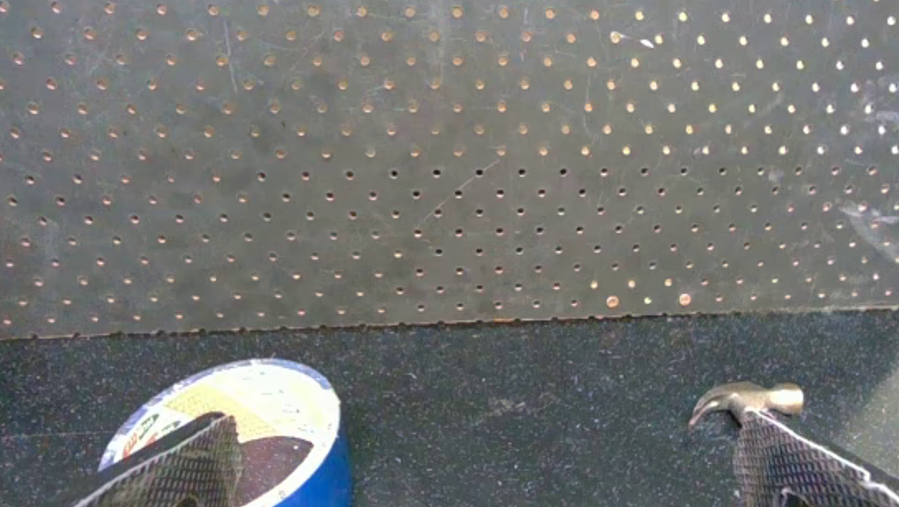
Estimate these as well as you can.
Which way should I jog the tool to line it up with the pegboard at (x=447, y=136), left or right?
left
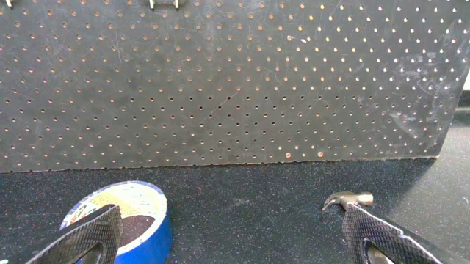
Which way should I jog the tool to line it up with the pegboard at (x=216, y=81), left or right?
left
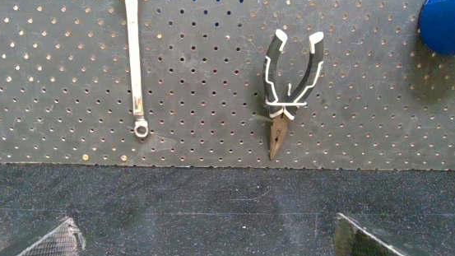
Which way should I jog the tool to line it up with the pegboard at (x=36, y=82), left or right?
left
